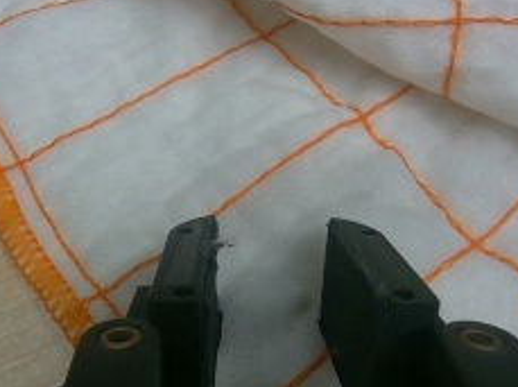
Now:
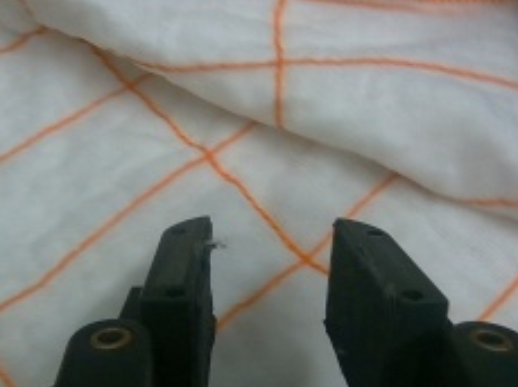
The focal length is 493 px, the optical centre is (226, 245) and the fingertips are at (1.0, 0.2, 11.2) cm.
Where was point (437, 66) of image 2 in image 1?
out of view
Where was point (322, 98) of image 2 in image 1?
[507, 69]
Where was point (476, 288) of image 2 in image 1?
out of view
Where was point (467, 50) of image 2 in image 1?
out of view
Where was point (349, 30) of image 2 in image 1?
out of view
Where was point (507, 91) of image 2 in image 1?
out of view
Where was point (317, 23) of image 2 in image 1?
out of view
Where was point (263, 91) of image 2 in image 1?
[434, 56]
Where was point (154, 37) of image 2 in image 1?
out of view
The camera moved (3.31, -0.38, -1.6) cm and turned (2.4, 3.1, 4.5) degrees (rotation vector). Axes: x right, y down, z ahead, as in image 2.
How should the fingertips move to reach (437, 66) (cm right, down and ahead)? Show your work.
Match in image 1: out of view, so can't triangulate
Estimated depth ≈ 14.8 cm
Right of the camera = (x − centre x) × depth ÷ focal length = (437 − 226) × 14.8 ÷ 493 = 6.3 cm
Down from the camera = (y − centre y) × depth ÷ focal length = (66 − 245) × 14.8 ÷ 493 = -5.4 cm
From the fingertips = (right, down, depth) − fingertips = (6.3, -5.4, 14.8) − (1.0, 0.2, 11.2) = (5.3, -5.6, 3.6) cm
If I closed now, would that point be between the fingertips? no
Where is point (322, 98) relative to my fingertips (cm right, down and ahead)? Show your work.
Match in image 1: (507, 69)
Lens distortion: small
Corrected for the turn = (507, 69) rotated by (-2.4, -3.1, -4.5) degrees = (456, 77)
Shift in x = 456 − 322 = 134 px
Pixels from centre = 456 − 226 = 230 px
Depth = (focal length × move right − pixels from centre × move ahead) ÷ shift = (493 × 3.31 − 230 × (-1.6)) ÷ 134 = (1631.83 − (-368)) ÷ 134 = 1999.83 ÷ 134 = 14.9 cm
Right of the camera = (x − centre x) × depth ÷ focal length = (322 − 226) × 14.9 ÷ 493 = 2.9 cm
Down from the camera = (y − centre y) × depth ÷ focal length = (98 − 245) × 14.9 ÷ 493 = -4.4 cm
From the fingertips = (right, down, depth) − fingertips = (2.9, -4.4, 14.9) − (1.0, 0.2, 11.2) = (1.9, -4.6, 3.7) cm
If I closed now, would that point be between the fingertips? no
